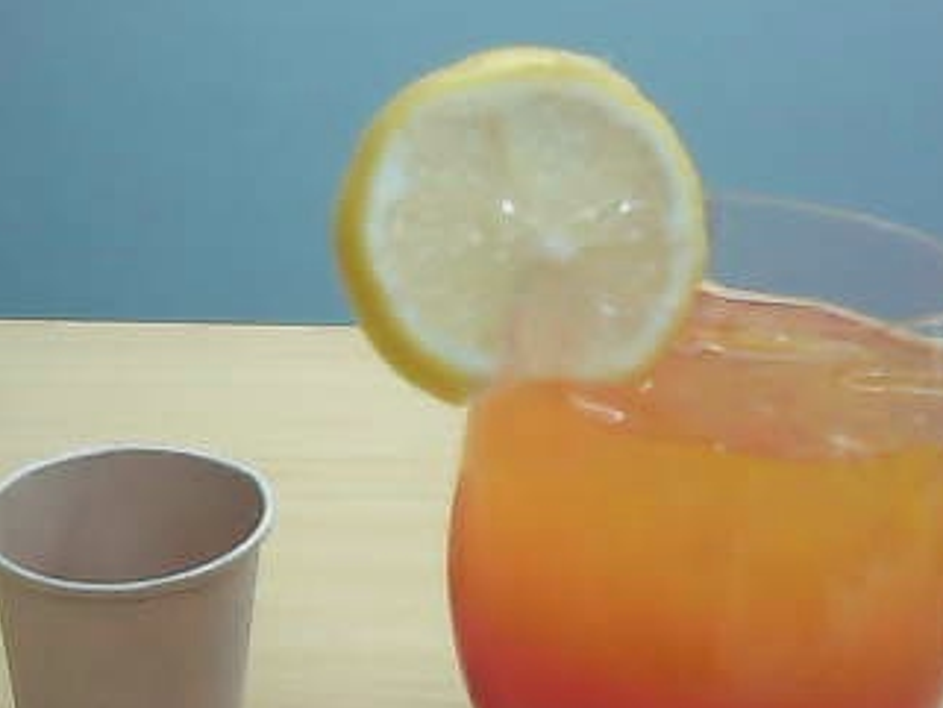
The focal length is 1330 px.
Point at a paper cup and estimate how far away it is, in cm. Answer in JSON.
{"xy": [124, 644], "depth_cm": 31.3}
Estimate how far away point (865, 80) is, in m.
0.708
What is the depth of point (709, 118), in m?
0.712
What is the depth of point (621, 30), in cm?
69.2
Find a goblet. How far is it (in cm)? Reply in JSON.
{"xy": [724, 600], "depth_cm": 17.2}
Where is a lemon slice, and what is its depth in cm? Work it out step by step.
Pixel: (524, 221)
Edge pixels: (339, 250), (704, 189)
Apparent size = sqrt((704 - 339)^2 + (250 - 189)^2) = 370 px
Physical size: about 5.3 cm
Distance = focal length * physical size / apparent size = 1330 * 5.3 / 370 = 19.1 cm
